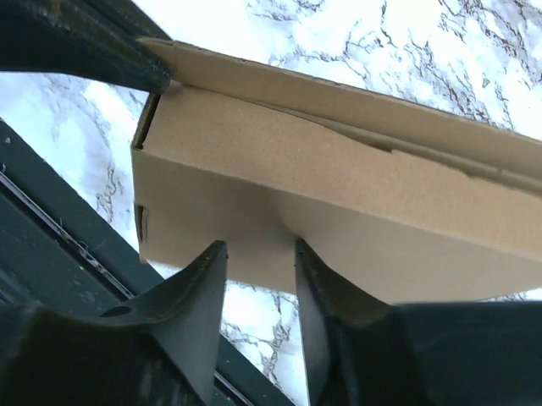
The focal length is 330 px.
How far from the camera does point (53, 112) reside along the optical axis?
0.220 metres

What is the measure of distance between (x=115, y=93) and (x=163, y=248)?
11.6 centimetres

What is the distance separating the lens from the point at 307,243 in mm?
140

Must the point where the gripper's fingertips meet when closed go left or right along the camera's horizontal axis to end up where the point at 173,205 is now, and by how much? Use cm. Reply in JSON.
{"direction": "left", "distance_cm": 3.3}

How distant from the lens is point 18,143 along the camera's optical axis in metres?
0.224

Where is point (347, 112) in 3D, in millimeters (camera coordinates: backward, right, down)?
(-105, 24, -29)

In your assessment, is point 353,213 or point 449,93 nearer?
point 353,213

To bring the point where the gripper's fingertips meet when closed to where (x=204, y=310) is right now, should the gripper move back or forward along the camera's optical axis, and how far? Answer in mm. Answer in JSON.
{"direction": "back", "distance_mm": 48}

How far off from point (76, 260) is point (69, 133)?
0.094 metres

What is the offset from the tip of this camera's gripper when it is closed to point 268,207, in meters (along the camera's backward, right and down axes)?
(0.032, 0.005, -0.019)

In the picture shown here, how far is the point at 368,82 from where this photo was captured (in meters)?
0.230

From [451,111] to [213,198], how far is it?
205mm

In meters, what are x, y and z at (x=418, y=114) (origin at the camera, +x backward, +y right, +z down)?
(-0.102, 0.045, -0.028)

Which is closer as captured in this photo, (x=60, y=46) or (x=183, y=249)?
(x=60, y=46)

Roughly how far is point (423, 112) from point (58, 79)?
0.226 meters

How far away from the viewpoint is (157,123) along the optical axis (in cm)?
10.1

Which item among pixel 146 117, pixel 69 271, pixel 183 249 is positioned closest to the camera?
pixel 146 117

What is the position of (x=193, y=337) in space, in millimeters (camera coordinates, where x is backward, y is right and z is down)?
(-87, -21, 35)

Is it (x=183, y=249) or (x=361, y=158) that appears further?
(x=183, y=249)

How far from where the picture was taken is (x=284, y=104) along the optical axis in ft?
0.351

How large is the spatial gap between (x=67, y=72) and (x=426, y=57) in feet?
0.737

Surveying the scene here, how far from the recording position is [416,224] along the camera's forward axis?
113 millimetres

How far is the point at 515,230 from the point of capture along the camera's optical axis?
0.121 m

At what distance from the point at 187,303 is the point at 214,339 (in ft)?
0.138

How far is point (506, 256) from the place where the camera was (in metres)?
0.122

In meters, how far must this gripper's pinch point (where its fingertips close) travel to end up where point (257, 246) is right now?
0.005

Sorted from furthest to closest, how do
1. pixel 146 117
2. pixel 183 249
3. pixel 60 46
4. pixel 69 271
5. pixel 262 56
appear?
pixel 69 271, pixel 262 56, pixel 183 249, pixel 146 117, pixel 60 46
